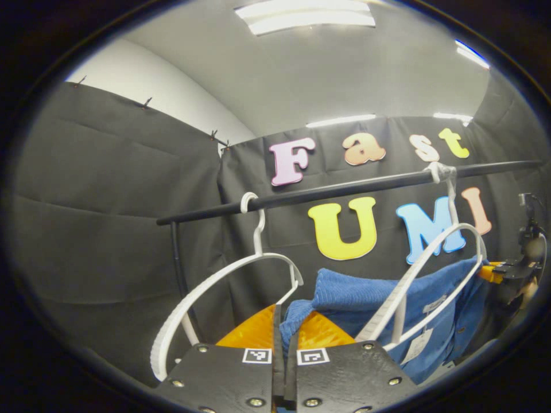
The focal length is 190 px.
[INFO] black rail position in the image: (349, 187)
